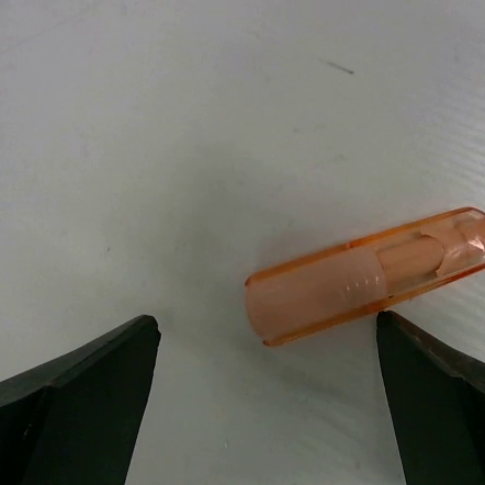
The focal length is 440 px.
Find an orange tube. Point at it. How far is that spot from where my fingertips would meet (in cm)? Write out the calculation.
Where the fingertips would meet: pixel (266, 322), depth ~ 14.9 cm
Orange tube: pixel (317, 291), depth ~ 14.8 cm
Forward = object depth - fingertip depth = 14.8 - 14.9 = -0.1 cm
Right of the fingertips ~ 1.7 cm
Down from the fingertips ~ -1.1 cm
Distance = sqrt(forward**2 + right**2 + down**2) = sqrt((-0.1)**2 + 1.7**2 + (-1.1)**2) = 2.0 cm
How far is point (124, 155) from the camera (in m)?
0.168
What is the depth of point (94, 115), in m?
0.170
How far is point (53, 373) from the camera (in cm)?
9.2
